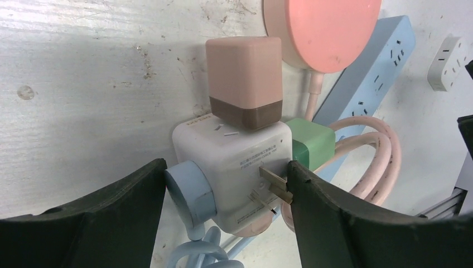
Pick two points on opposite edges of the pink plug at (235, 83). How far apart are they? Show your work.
True size ≈ 4.1 cm
Opposite edges: (208, 84), (282, 82)
Apparent size = √((282 − 208)² + (84 − 82)²) = 74 px
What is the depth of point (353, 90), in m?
0.218
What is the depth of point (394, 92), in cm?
30.1
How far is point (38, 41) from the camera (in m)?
0.117
